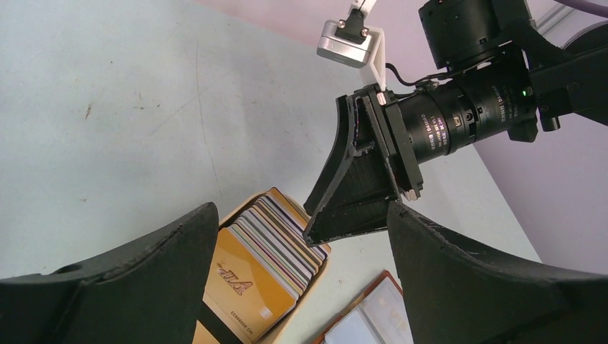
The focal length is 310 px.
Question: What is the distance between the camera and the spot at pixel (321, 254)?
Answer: 29.7 cm

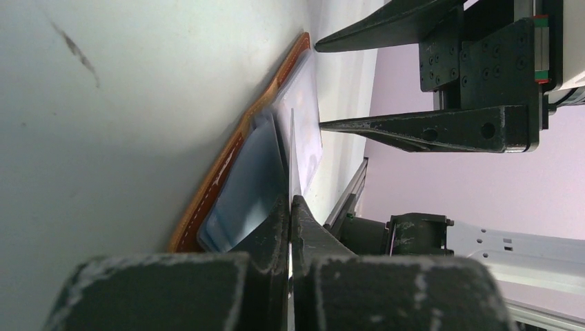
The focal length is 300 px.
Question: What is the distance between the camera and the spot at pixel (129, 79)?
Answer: 7.8 cm

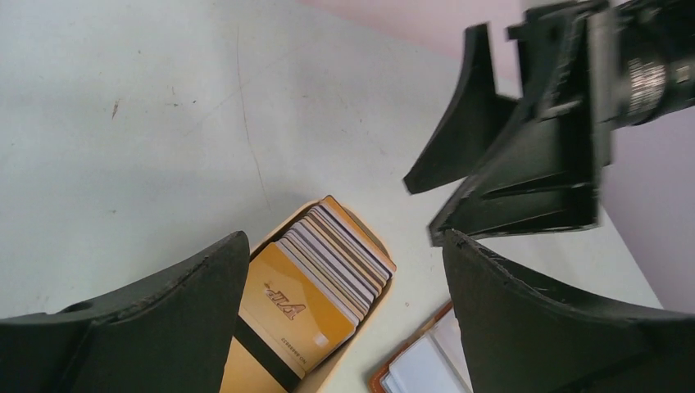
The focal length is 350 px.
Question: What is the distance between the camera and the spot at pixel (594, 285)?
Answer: 51.9 cm

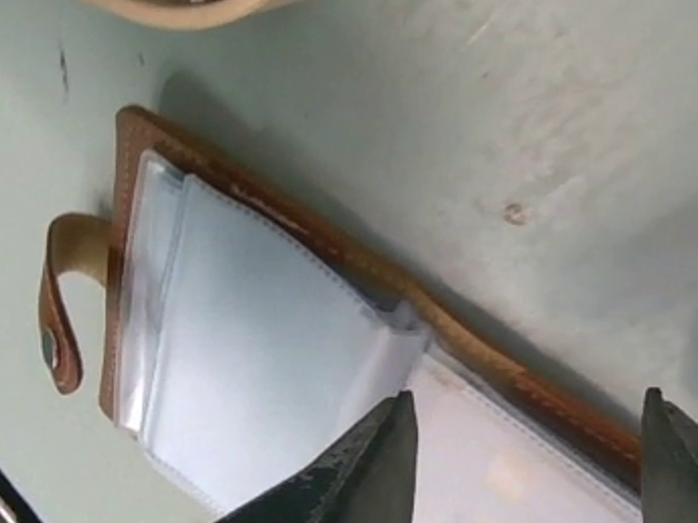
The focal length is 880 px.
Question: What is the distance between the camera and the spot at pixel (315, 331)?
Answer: 18.8 cm

